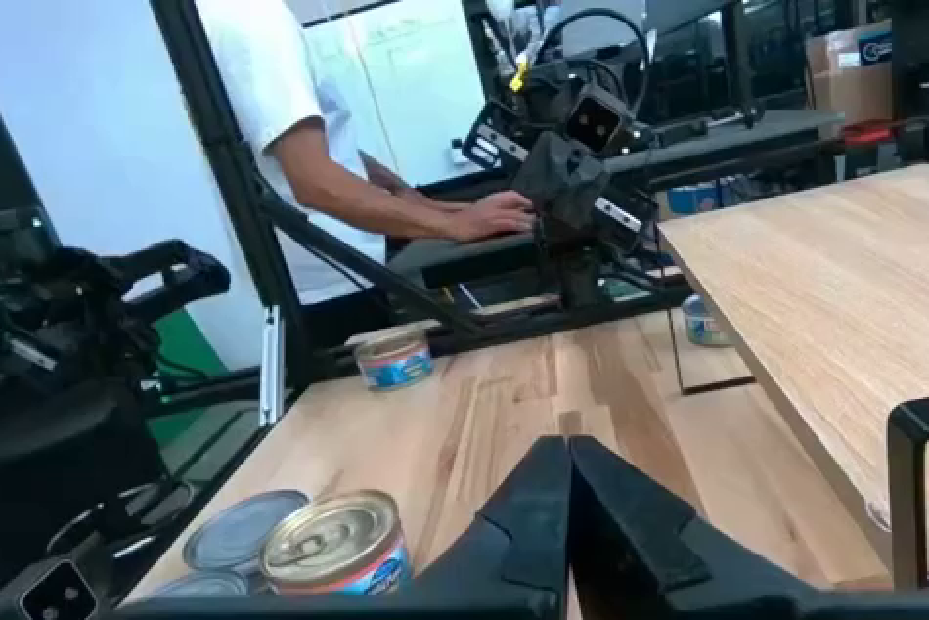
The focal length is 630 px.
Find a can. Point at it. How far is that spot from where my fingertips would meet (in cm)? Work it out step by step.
Where the fingertips would meet: at (573, 463), depth ~ 10.9 cm
Can: at (333, 554), depth ~ 36.2 cm
Forward = object depth - fingertip depth = 36.2 - 10.9 = 25.3 cm
Right of the fingertips ~ -11.3 cm
Down from the fingertips ~ 9.6 cm
Straight-line distance = sqrt(forward**2 + right**2 + down**2) = sqrt(25.3**2 + (-11.3)**2 + 9.6**2) = 29.3 cm
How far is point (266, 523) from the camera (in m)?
0.434
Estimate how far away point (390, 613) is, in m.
0.035
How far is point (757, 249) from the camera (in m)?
0.384
